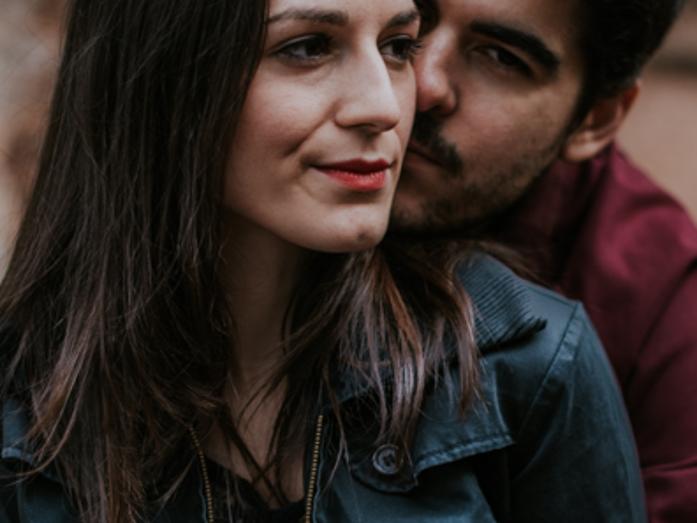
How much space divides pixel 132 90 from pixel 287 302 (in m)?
0.47

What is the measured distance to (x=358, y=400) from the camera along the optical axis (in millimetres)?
1792

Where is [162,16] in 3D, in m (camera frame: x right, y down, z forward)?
(-0.29, -0.38, 1.64)

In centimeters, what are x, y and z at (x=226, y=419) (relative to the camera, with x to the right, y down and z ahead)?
(-22, 28, 184)

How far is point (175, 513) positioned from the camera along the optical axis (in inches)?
70.7

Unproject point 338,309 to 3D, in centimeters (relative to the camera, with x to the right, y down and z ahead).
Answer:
(-2, 8, 181)

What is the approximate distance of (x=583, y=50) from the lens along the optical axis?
7.11 ft

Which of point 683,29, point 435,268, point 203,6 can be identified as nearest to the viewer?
point 203,6

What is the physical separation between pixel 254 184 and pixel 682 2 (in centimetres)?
121

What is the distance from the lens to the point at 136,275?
1761mm

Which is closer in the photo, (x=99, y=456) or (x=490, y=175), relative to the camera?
(x=99, y=456)

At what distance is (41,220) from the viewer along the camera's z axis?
1892 millimetres

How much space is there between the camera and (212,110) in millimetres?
1616

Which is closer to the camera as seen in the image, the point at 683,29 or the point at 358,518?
the point at 358,518

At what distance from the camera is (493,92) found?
2086 mm

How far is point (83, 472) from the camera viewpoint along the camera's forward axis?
5.72 ft

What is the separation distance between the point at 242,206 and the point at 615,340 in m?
0.87

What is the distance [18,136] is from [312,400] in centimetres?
450

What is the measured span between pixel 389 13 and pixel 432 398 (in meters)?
0.65

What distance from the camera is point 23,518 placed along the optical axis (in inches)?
68.7

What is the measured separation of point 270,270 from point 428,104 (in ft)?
1.56

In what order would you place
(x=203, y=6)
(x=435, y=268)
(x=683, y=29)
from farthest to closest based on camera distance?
1. (x=683, y=29)
2. (x=435, y=268)
3. (x=203, y=6)
